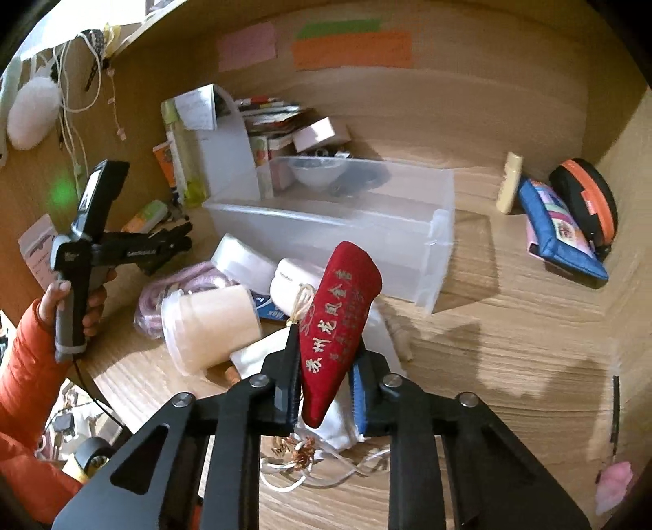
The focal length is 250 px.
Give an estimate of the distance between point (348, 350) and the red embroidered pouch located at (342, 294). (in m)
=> 0.022 meters
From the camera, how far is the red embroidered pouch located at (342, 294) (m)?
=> 0.099 meters
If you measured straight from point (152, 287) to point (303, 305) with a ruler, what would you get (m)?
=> 0.183 meters
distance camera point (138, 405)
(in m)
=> 0.154 meters
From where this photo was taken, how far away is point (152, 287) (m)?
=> 0.229 meters
